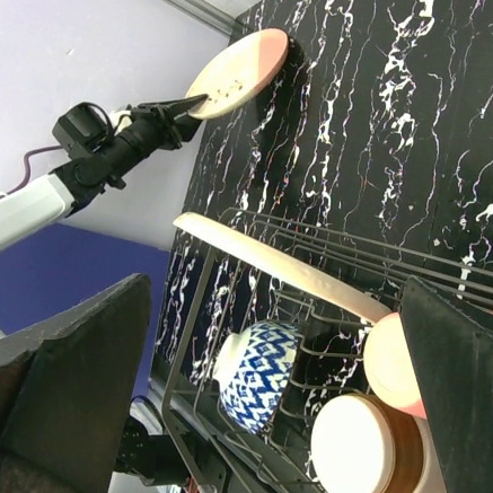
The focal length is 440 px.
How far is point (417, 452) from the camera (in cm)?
27.7
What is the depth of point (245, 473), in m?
0.526
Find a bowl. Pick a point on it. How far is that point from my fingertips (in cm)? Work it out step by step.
Where the fingertips would meet: pixel (271, 284), depth: about 14.9 cm
Bowl: pixel (255, 360), depth: about 40.9 cm
Forward = object depth - fingertip depth = 40.9 - 14.9 = 26.0 cm
Right of the fingertips: about -1.8 cm
Down from the fingertips: about 10.4 cm
Total distance = sqrt(forward^2 + right^2 + down^2) = sqrt(26.0^2 + (-1.8)^2 + 10.4^2) = 28.1 cm
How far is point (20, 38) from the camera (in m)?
0.738
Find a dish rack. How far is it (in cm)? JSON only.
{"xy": [373, 266], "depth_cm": 45.2}
